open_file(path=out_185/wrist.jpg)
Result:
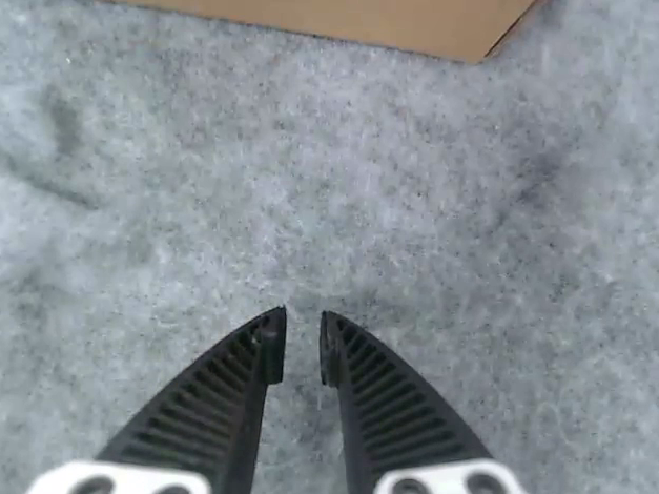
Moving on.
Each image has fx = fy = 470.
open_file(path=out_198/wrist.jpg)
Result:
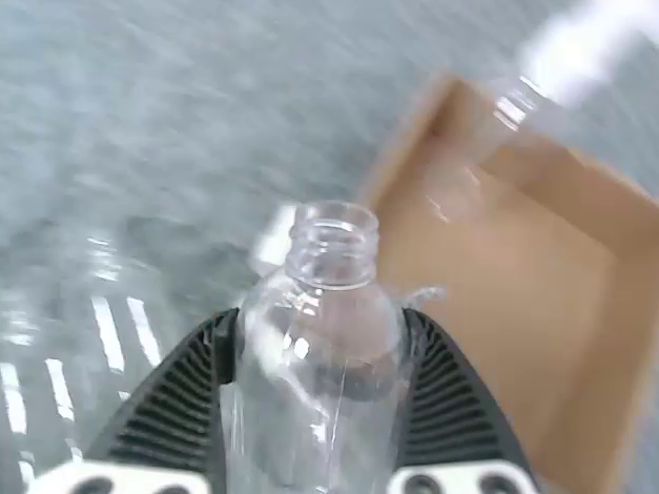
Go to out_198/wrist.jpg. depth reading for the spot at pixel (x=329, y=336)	120 millimetres.
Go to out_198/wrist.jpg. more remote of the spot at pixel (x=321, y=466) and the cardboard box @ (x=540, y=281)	The cardboard box @ (x=540, y=281).
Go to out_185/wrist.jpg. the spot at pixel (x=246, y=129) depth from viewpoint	182 millimetres.
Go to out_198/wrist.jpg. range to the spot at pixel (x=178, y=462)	83 millimetres.
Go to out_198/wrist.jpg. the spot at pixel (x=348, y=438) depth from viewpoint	129 millimetres.
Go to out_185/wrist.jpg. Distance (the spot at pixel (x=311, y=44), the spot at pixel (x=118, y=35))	73 millimetres.
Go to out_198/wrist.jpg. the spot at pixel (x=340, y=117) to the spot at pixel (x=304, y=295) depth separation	183 millimetres.
